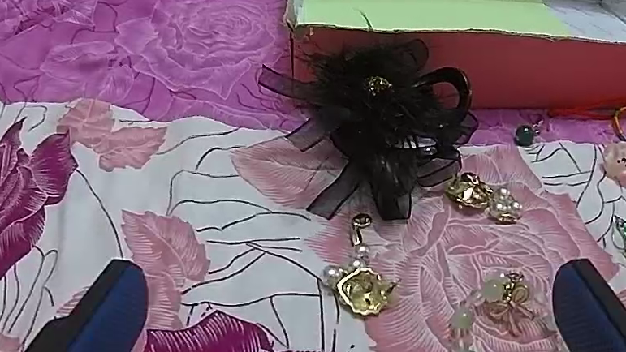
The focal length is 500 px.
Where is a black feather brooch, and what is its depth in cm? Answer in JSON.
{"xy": [382, 122], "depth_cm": 20.2}
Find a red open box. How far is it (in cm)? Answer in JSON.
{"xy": [516, 77], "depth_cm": 24.9}
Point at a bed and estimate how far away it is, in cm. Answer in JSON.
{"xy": [29, 36], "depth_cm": 28.8}
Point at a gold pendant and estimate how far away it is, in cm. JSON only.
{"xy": [362, 288], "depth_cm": 16.8}
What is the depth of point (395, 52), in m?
0.222
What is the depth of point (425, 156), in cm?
21.7
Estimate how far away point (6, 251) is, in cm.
16.0
